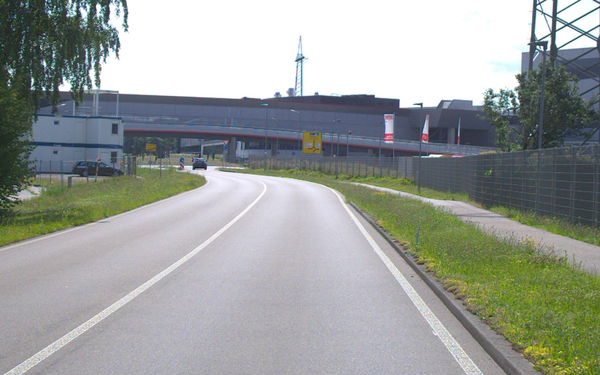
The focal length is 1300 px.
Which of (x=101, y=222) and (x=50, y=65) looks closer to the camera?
(x=101, y=222)

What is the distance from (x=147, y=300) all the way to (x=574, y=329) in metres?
5.47

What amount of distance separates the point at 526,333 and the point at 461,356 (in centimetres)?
61

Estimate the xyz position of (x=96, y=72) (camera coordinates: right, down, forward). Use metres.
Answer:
(-6.49, -3.65, 41.45)

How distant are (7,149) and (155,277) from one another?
1458 centimetres

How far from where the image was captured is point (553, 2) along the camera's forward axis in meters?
61.5

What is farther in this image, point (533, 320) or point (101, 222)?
point (101, 222)

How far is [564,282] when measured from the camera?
14629 mm

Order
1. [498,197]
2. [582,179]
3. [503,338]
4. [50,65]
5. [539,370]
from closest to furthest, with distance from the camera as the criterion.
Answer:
[539,370] → [503,338] → [582,179] → [50,65] → [498,197]

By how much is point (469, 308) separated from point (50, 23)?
2890cm

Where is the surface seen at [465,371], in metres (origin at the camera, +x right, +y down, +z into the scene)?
(1.20, 1.33, 9.49)

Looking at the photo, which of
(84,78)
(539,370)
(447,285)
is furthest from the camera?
(84,78)

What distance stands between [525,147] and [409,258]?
85.6 ft

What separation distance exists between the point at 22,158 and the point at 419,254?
14036 millimetres

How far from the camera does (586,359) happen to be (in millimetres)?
8967

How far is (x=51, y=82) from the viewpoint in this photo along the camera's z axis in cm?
3919

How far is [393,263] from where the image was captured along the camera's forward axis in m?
19.4

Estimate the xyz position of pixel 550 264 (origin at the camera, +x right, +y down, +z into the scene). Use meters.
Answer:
(3.28, 1.01, 17.10)

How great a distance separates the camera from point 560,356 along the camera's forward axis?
915 centimetres

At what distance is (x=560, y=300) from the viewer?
13.1 m

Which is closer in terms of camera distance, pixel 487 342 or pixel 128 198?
pixel 487 342

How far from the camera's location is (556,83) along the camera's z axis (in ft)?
151

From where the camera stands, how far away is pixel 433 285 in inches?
626
